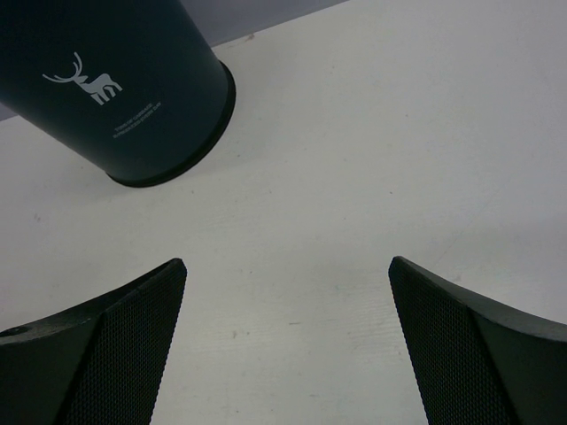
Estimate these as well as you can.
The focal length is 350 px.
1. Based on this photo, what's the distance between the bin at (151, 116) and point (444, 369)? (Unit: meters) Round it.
0.37
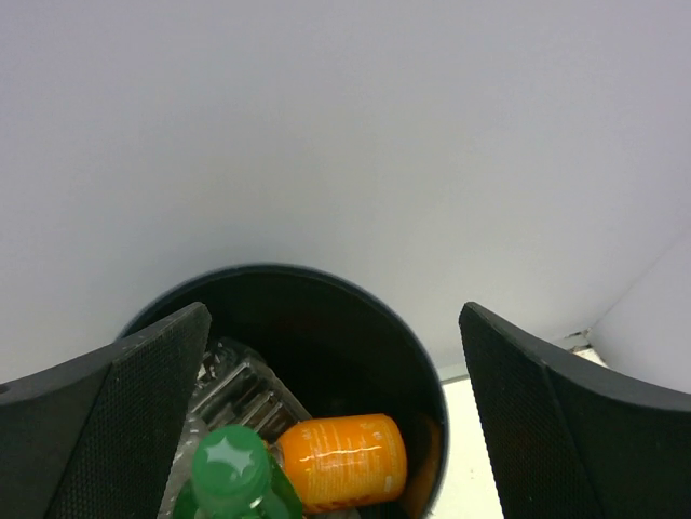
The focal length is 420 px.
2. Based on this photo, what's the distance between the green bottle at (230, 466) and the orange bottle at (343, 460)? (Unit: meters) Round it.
0.13
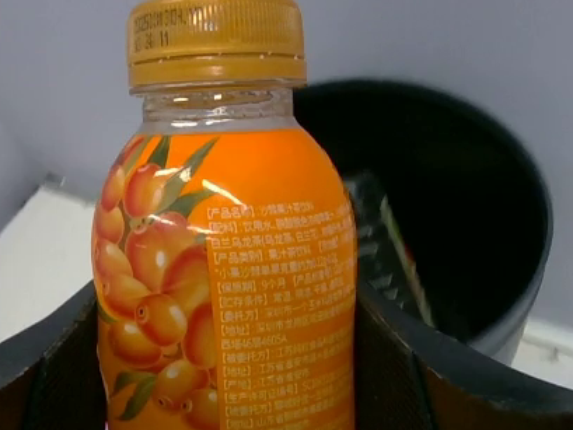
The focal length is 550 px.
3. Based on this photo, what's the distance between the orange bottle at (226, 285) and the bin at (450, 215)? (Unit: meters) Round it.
0.36
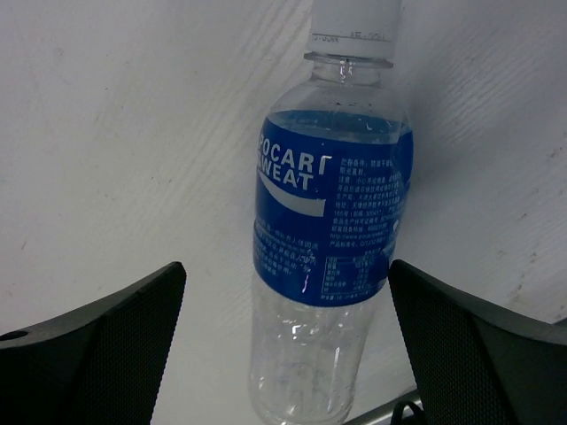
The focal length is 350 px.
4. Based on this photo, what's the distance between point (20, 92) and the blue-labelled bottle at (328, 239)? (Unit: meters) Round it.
0.19
